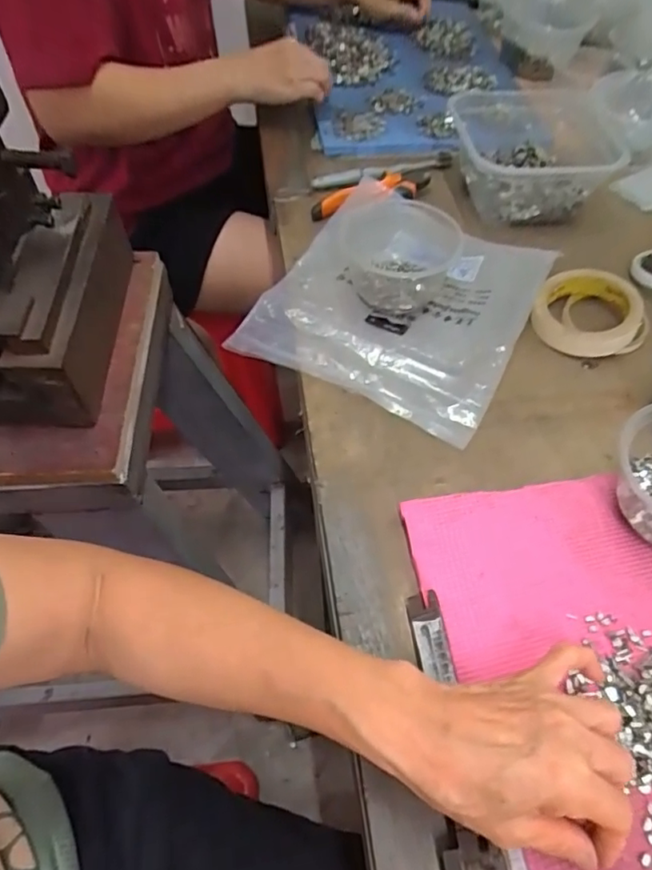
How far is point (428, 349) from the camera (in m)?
0.528
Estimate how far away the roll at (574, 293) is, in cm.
54.9
